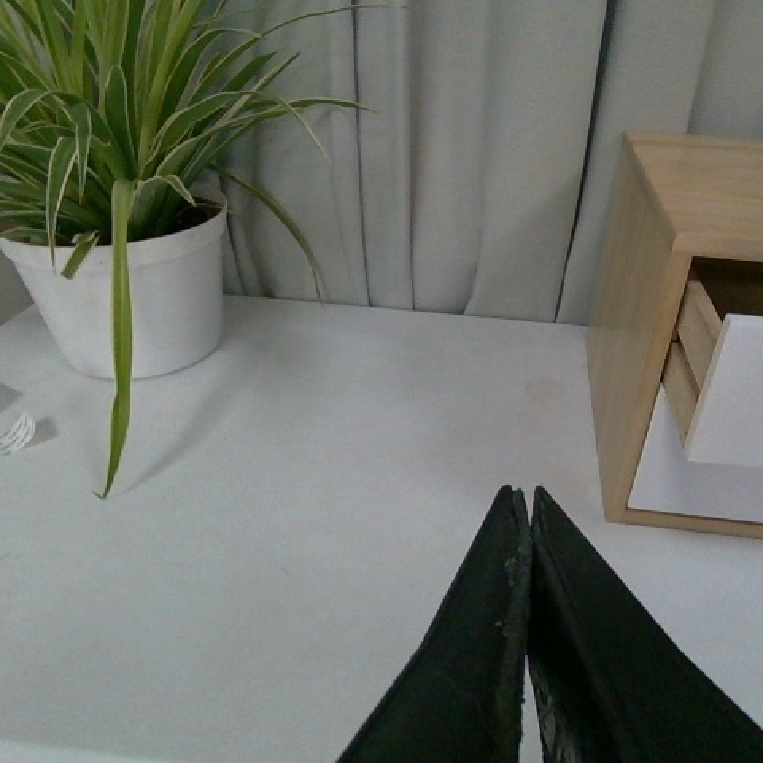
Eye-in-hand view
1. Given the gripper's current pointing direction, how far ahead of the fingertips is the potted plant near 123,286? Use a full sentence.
The axial distance from the jaws to the potted plant near 123,286 is 335mm.
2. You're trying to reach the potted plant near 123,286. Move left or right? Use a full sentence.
The potted plant near 123,286 is positioned to the gripper's left.
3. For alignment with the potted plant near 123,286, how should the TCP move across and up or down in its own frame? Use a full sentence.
In the tool frame, pointing the fingers straight at the potted plant near 123,286 calls for a shift of 237mm left and 86mm down.
